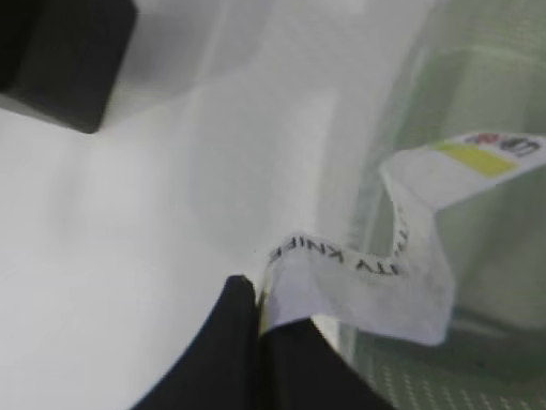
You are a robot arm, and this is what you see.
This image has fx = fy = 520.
For this image, determine the depth of the spot at (530, 306).

27.5 centimetres.

Compute the norm of the vector from the spot at (530, 306) to the spot at (268, 73).

18.0 centimetres.

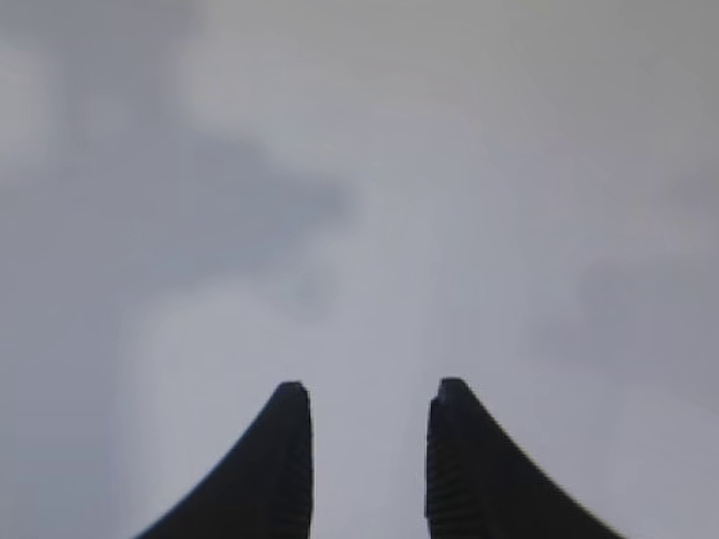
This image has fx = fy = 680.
For this image, determine the depth of the spot at (315, 27).

34.1 centimetres.

Compute the norm of the vector from the spot at (550, 467) to the spot at (337, 312).

13.6 centimetres.

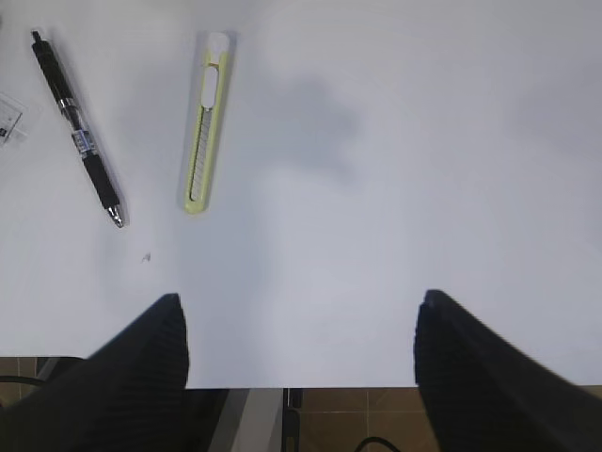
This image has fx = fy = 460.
For this image, determine the depth of the spot at (486, 140).

33.1 centimetres.

Compute the norm of the vector from the spot at (439, 261) to the spot at (434, 46).

15.3 centimetres.

